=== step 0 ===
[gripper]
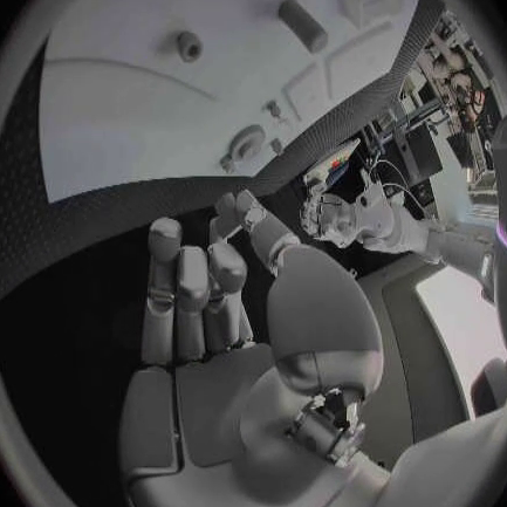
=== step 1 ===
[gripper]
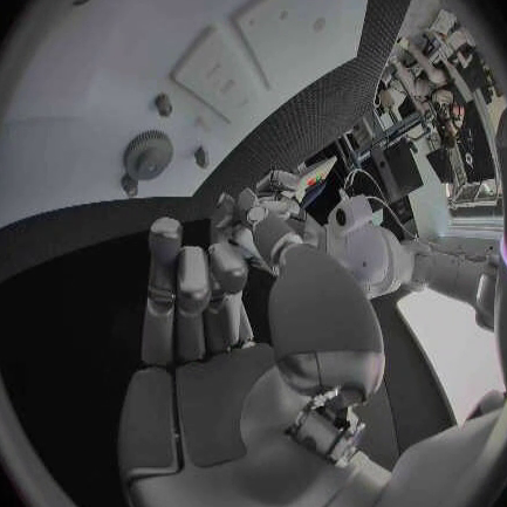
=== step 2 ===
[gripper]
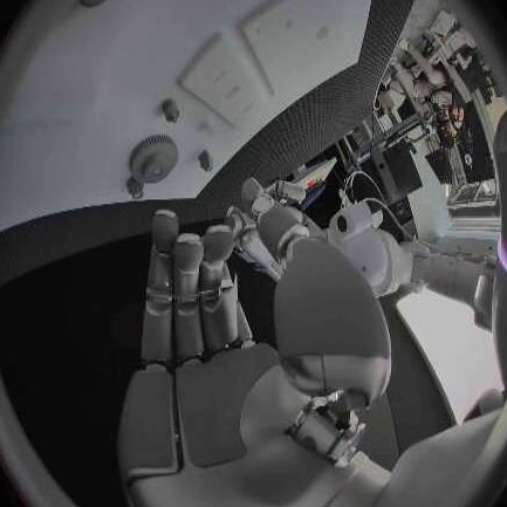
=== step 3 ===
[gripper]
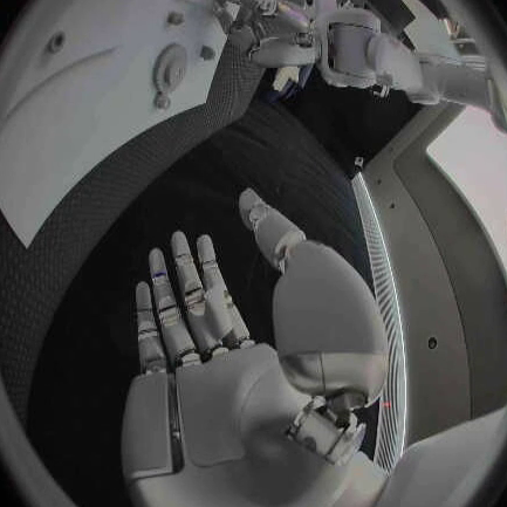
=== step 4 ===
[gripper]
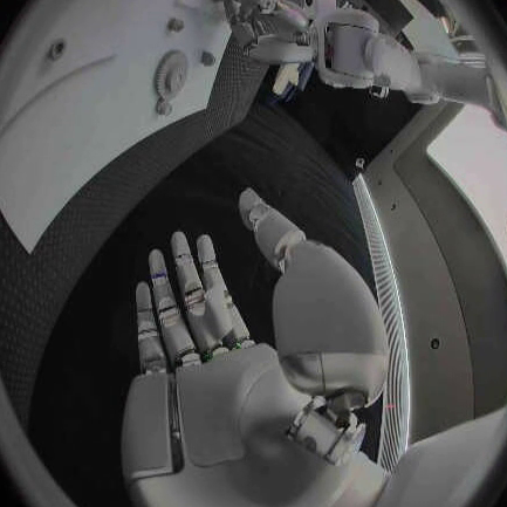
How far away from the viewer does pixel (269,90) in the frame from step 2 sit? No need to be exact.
17 centimeters or so.
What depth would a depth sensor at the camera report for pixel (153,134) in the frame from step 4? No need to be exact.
Around 21 centimeters.
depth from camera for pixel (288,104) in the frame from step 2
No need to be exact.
Its depth is about 21 centimeters.
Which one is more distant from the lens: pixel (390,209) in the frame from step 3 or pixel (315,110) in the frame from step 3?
I'd go with pixel (315,110) in the frame from step 3.
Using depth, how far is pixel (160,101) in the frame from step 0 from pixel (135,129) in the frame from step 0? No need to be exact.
roughly 3 centimeters
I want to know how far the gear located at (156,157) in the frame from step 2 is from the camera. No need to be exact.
Maybe 15 centimeters.
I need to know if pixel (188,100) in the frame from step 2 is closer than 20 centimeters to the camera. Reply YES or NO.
YES.
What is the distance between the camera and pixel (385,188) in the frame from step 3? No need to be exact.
Depth: 182 centimeters.
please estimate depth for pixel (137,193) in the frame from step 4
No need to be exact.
Approximately 26 centimeters.
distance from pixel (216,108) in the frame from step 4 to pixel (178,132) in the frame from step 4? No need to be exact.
Estimated: 15 centimeters.
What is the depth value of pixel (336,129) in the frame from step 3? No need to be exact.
219 centimeters.
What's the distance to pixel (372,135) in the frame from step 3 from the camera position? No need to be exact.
Roughly 207 centimeters.
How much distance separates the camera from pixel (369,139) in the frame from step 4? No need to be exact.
214 centimeters or so.
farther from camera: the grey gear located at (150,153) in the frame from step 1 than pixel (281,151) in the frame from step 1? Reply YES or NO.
NO.
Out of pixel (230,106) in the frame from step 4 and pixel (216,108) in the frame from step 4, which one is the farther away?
Pixel (230,106) in the frame from step 4 is farther.
